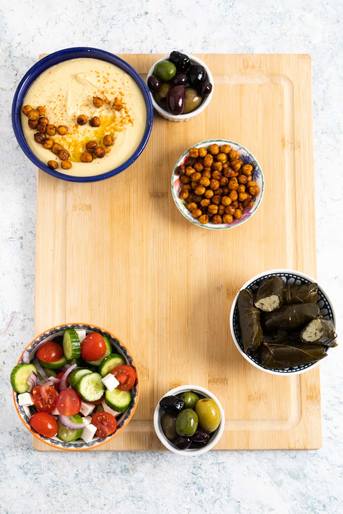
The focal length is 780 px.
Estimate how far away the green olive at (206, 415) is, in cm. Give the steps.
Opposite edges: (208, 398), (208, 433)
Physical size ~ 3.3 cm
Size in pixels = 433 - 398 = 35 px
Distance from the camera = focal length * physical size / size in pixels = 780 * 3.3 / 35 = 73.5 cm
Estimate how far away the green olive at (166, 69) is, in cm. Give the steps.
Opposite edges: (153, 71), (176, 71)
Physical size ~ 2.3 cm
Size in pixels = 176 - 153 = 23 px
Distance from the camera = focal length * physical size / size in pixels = 780 * 2.3 / 23 = 78.0 cm
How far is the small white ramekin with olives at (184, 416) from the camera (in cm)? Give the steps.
Opposite edges: (153, 420), (224, 420)
Physical size ~ 6.7 cm
Size in pixels = 224 - 153 = 71 px
Distance from the camera = focal length * physical size / size in pixels = 780 * 6.7 / 71 = 73.6 cm
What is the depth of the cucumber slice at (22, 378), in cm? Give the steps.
Opposite edges: (23, 363), (23, 393)
Physical size ~ 2.7 cm
Size in pixels = 393 - 363 = 30 px
Distance from the camera = focal length * physical size / size in pixels = 780 * 2.7 / 30 = 70.2 cm
